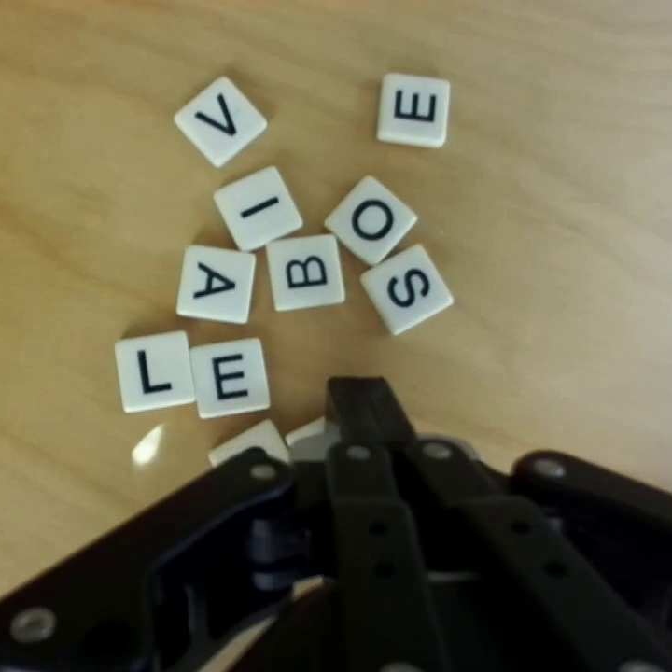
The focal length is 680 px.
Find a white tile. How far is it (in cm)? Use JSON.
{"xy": [260, 216], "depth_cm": 18.1}
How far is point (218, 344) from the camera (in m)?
0.176
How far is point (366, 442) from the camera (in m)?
0.132
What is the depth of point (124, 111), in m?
0.187
